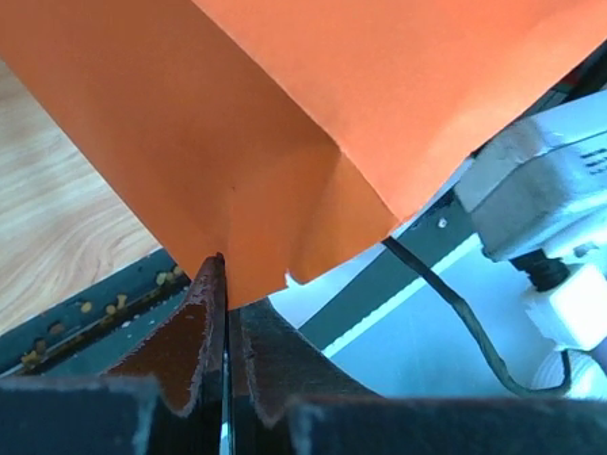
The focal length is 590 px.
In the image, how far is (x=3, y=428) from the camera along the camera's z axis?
1.21 inches

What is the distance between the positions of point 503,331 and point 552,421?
27.19 inches

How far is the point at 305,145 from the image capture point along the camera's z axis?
9.8cm

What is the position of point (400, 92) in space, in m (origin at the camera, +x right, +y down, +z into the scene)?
(0.016, -0.023, 0.099)

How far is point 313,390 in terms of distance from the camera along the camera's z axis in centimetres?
7.4

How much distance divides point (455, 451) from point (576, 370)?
789 mm

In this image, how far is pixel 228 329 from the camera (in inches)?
3.99

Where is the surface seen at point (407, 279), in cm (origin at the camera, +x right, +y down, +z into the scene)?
(9.0, 4.6, 53.8)

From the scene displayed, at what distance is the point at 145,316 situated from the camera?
1.206ft

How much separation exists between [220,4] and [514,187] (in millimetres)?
81

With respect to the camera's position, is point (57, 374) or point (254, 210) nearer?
point (254, 210)

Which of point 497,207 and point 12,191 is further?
point 12,191

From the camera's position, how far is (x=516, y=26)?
0.11 m

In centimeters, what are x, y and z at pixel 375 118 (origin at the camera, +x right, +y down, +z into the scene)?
(1.1, -1.8, 9.6)

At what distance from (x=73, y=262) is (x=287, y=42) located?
26.7 centimetres

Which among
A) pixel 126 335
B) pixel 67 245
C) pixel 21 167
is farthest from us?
pixel 126 335

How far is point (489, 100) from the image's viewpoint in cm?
10.4

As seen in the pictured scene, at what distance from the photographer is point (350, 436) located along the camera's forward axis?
33 millimetres

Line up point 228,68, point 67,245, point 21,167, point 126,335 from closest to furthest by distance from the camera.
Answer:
point 228,68
point 21,167
point 67,245
point 126,335

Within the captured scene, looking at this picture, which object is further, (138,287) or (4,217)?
(138,287)

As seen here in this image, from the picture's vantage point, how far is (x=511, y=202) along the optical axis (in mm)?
144

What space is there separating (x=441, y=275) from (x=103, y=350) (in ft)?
1.10
